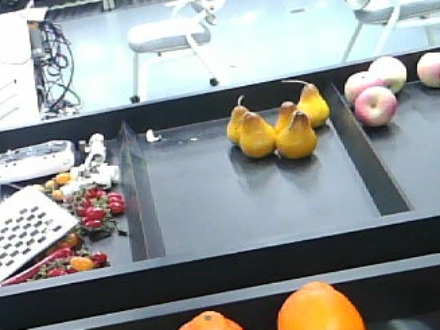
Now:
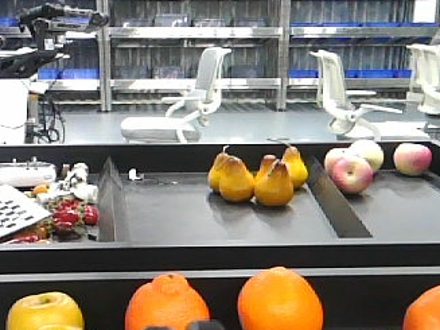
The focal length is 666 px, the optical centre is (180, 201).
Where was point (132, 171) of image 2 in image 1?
[149, 132]
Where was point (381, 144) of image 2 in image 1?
[402, 58]
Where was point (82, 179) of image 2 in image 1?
[101, 157]
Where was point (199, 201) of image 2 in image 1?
[222, 161]
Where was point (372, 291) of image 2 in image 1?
[410, 284]
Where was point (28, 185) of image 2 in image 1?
[49, 173]
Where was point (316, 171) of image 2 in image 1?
[338, 105]
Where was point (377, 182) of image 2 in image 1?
[402, 104]
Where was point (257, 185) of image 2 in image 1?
[278, 138]
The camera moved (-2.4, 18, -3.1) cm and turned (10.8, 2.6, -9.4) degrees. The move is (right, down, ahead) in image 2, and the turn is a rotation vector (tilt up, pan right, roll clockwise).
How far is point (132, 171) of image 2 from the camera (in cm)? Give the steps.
In image 1: (149, 132)
Lens distortion: small
Without the rotation = (149, 132) rotated by (-10.8, -2.6, 9.4) degrees = (120, 251)
Shift in y = 251 - 171 = 80 px
Pixels from centre = 251 - 201 = 50 px
Depth = (focal length * move down - pixels from centre * move ahead) / shift = (666 * 18 - 50 * (-3.1)) / 80 = (11988 - (-155)) / 80 = 12143 / 80 = 151.8 cm
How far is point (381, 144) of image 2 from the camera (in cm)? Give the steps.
In image 1: (402, 58)
Lens distortion: small
Without the rotation = (402, 58) rotated by (-10.8, -2.6, 9.4) degrees = (375, 221)
Shift in y = 221 - 144 = 77 px
Pixels from centre = 221 - 201 = 20 px
Depth = (focal length * move down - pixels from centre * move ahead) / shift = (666 * 18 - 20 * (-3.1)) / 77 = (11988 - (-62)) / 77 = 12050 / 77 = 156.5 cm
